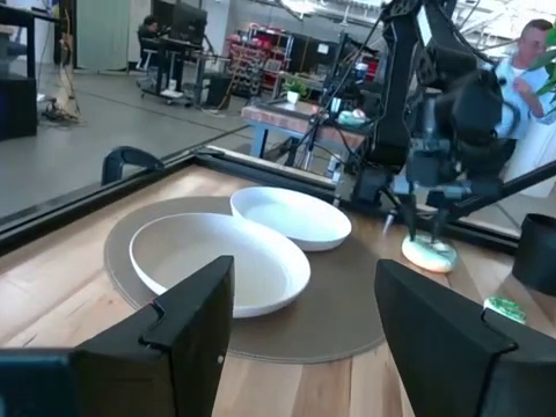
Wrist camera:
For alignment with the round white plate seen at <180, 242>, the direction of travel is left.
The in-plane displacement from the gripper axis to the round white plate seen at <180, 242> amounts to 13.3 cm left and 13.6 cm down.
